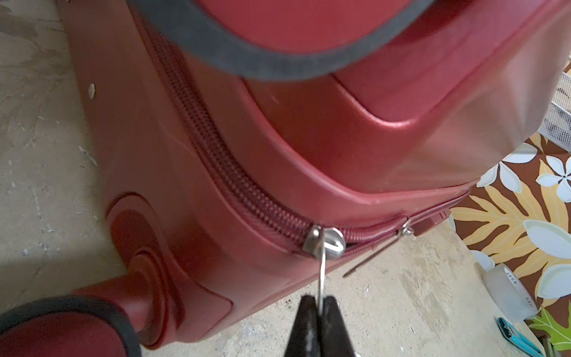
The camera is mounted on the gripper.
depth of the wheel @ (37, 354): 103 millimetres
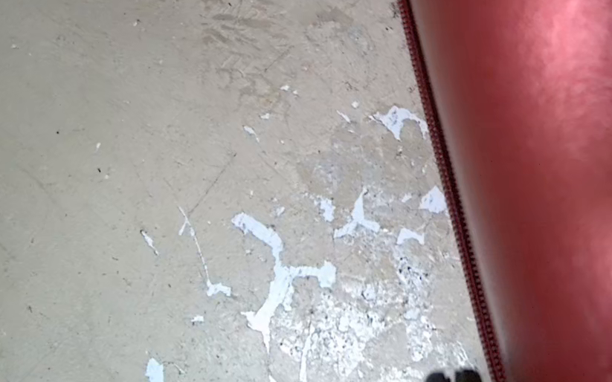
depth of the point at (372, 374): 294 millimetres
